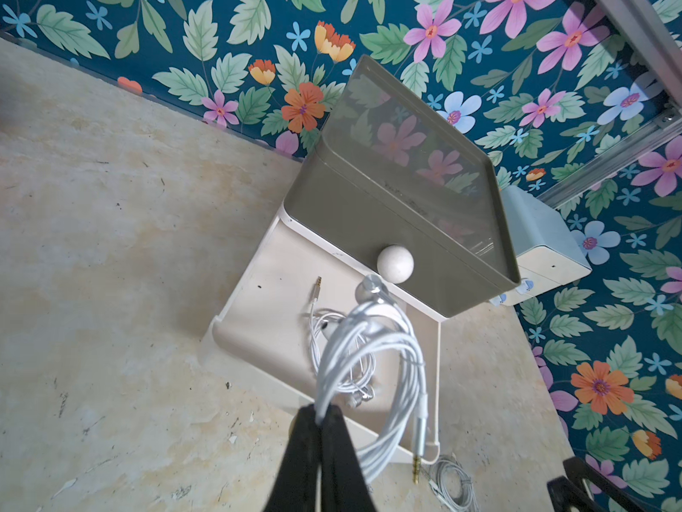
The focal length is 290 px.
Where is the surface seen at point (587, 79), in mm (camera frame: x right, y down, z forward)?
(415, -280, 513)

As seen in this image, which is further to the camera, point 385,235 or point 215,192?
point 215,192

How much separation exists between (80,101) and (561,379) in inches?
38.08

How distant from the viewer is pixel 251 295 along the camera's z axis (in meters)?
0.26

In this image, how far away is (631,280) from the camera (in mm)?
591

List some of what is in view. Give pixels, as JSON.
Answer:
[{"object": "thin white cable", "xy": [453, 481]}]

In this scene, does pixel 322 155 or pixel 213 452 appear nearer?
pixel 322 155

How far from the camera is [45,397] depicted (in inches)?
8.31

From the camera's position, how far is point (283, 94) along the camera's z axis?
1.528ft

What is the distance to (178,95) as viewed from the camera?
0.45 meters

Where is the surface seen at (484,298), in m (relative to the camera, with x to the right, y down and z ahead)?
(0.123, 0.034, 0.255)

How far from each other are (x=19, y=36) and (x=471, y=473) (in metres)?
0.83

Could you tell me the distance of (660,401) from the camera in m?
0.53

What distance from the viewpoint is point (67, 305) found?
24.5cm

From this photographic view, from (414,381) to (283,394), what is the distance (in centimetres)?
12.6

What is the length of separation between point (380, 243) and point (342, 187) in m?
0.06

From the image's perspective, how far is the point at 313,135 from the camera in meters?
0.53

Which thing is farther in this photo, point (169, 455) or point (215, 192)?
point (215, 192)
